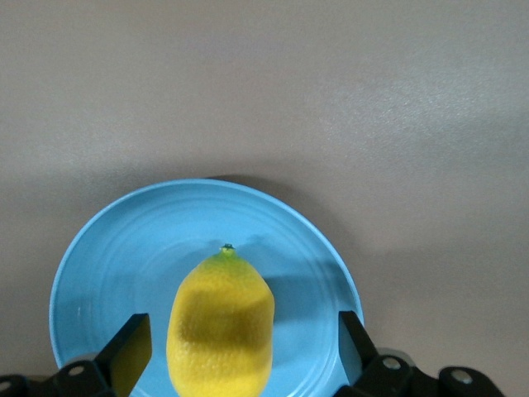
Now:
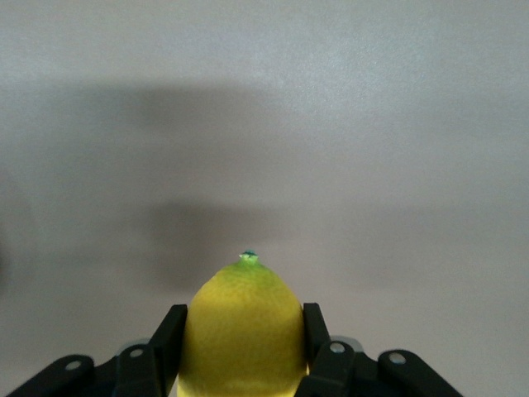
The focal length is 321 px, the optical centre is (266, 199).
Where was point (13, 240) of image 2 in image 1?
[406, 302]
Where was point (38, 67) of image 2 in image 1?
[474, 76]
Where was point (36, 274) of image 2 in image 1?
[428, 346]
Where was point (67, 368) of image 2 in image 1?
on the gripper
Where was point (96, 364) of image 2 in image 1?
on the gripper
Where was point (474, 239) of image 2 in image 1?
out of view
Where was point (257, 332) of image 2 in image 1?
moved
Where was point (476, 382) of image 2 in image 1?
out of view
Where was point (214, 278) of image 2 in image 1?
moved
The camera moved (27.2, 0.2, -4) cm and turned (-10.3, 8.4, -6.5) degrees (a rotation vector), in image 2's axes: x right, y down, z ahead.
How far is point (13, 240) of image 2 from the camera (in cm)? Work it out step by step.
Match in image 1: (406, 302)
Lens distortion: small
Without the rotation = (406, 302) rotated by (10.3, -8.4, 6.5) degrees = (340, 249)
Parallax in x = 340 - 13 = 327 px
Pixels from centre = 340 - 266 = 74 px
Depth = (focal length * move right - pixels from centre * move ahead) / parallax = (321 * 27.2 - 74 * (-4)) / 327 = (8731.2 - (-296)) / 327 = 9027.2 / 327 = 27.6 cm
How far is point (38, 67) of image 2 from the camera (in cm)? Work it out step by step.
Match in image 1: (474, 76)
Lens distortion: small
Without the rotation = (474, 76) rotated by (10.3, -8.4, 6.5) degrees = (441, 41)
Parallax in x = 441 - 38 = 403 px
Pixels from centre = 441 - 266 = 175 px
Depth = (focal length * move right - pixels from centre * move ahead) / parallax = (321 * 27.2 - 175 * (-4)) / 403 = (8731.2 - (-700)) / 403 = 9431.2 / 403 = 23.4 cm
